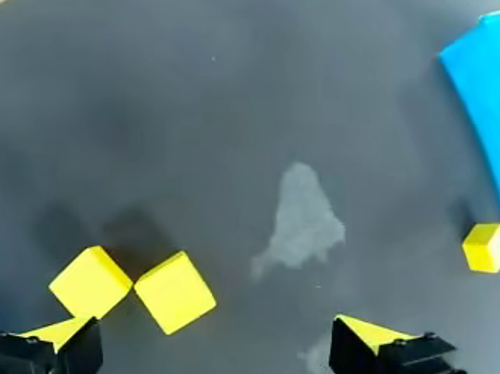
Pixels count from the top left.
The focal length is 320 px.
The real width of the yellow cube at (175, 294) is roughly 3 cm.
The estimated depth of the yellow cube at (175, 294) from the camera is 15 cm.
